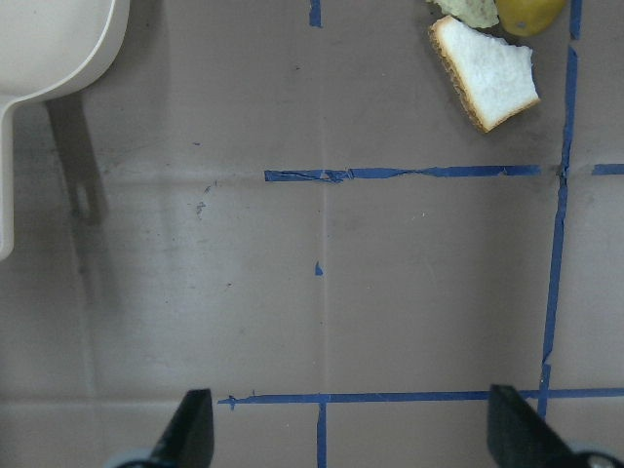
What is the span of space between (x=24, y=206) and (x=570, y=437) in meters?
0.63

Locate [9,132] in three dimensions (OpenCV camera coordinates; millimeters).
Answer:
(-251, -84, 371)

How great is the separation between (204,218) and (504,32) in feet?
1.09

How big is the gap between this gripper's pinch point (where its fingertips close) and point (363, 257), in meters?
0.30

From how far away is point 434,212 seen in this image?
448 millimetres

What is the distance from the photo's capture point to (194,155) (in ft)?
1.44

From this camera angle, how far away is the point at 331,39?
41.7 centimetres

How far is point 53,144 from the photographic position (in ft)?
1.44

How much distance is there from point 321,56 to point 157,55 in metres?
0.15

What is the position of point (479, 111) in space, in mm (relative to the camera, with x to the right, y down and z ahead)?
(150, -111, 412)

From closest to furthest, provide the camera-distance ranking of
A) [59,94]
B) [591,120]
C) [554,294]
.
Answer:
[59,94] → [591,120] → [554,294]

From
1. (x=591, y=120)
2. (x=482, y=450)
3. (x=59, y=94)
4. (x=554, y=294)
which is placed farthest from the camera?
(x=482, y=450)

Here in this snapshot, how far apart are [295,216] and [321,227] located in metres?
0.03

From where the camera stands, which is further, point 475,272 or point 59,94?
point 475,272

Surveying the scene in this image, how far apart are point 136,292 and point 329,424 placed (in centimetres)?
25.0

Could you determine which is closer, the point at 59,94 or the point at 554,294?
the point at 59,94

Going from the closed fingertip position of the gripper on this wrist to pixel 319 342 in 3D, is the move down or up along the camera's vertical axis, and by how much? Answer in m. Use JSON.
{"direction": "down", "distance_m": 0.057}

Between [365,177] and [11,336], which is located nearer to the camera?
[365,177]

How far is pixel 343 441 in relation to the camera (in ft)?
1.64

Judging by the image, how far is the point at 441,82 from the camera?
0.42 metres

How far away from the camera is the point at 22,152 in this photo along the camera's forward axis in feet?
1.45

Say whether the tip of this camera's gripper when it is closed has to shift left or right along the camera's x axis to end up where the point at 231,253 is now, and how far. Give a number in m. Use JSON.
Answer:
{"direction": "left", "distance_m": 0.095}

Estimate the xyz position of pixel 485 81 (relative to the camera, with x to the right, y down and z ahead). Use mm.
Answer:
(154, -137, 408)

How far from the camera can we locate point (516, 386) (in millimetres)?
486

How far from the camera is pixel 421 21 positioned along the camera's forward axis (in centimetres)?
41.5

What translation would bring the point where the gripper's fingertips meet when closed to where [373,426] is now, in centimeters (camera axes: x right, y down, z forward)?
(5.4, 15.3, 33.6)

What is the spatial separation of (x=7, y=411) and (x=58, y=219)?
9.08 inches
